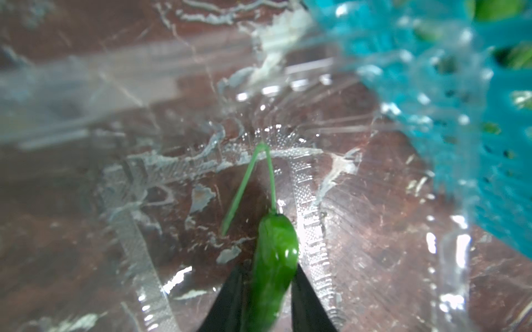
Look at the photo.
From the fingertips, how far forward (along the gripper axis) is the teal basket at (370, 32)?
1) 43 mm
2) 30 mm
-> 1)
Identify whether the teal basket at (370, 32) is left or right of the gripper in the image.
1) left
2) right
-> 2)
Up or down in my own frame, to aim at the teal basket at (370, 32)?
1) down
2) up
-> 2)
